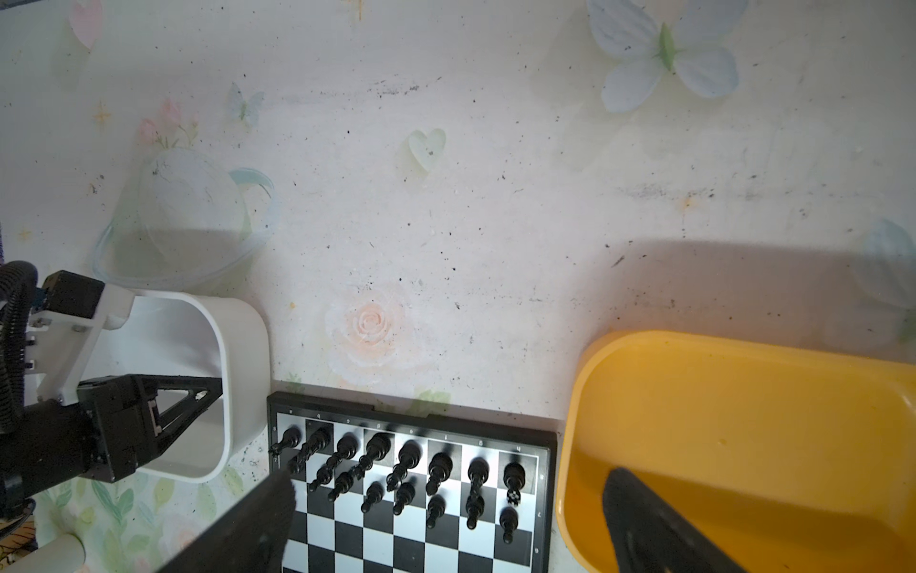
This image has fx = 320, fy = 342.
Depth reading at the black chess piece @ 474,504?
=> 27.6 cm
